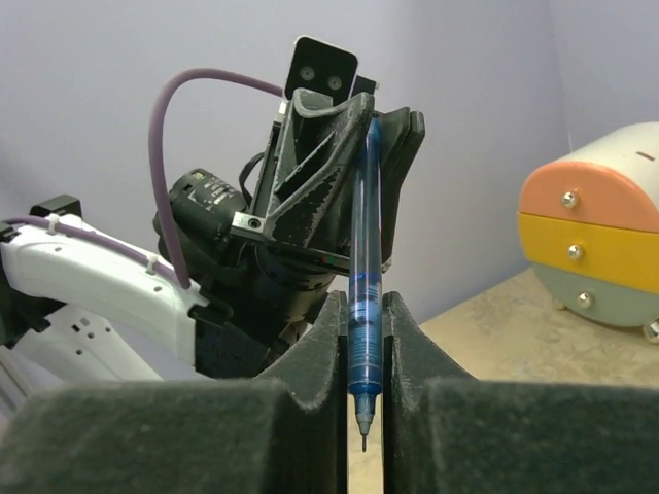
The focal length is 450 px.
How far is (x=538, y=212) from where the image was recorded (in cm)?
60.6

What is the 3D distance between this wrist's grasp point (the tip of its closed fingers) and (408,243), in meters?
0.663

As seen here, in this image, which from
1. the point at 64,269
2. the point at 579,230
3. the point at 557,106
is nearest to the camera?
the point at 64,269

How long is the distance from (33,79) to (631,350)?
2.790ft

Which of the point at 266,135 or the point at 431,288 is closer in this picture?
the point at 266,135

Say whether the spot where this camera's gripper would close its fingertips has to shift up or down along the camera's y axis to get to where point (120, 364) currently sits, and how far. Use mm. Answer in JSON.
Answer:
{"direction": "down", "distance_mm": 98}

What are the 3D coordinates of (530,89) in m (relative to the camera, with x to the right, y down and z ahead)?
(0.372, -0.292, 0.790)

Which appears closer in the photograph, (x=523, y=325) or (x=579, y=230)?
(x=579, y=230)

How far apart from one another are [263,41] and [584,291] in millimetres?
583

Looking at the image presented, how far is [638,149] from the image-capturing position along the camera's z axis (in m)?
0.510

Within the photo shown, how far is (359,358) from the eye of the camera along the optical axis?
0.113 m

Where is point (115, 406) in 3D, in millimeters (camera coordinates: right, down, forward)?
(-16, 12, 35)

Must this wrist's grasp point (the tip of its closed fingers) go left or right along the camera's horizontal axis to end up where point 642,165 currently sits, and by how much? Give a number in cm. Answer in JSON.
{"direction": "right", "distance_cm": 35.4}

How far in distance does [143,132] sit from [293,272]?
484mm

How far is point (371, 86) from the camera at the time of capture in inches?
11.43

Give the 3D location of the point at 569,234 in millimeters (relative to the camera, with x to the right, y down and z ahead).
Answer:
(322, -17, 567)

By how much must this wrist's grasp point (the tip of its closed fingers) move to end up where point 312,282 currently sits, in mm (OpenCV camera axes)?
(-22, 4, 125)

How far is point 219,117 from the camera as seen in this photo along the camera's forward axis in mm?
666

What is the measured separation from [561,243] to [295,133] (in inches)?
19.34

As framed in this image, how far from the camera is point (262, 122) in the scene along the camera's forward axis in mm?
681

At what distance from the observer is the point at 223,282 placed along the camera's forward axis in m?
0.317

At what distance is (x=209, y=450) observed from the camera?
0.034 m

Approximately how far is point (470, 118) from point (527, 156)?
15.0 centimetres

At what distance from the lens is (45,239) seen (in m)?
0.380

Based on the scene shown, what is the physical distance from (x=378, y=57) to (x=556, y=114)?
37.7 centimetres

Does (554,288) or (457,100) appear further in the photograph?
(457,100)

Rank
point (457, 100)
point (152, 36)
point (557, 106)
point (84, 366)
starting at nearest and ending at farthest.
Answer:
1. point (84, 366)
2. point (152, 36)
3. point (457, 100)
4. point (557, 106)
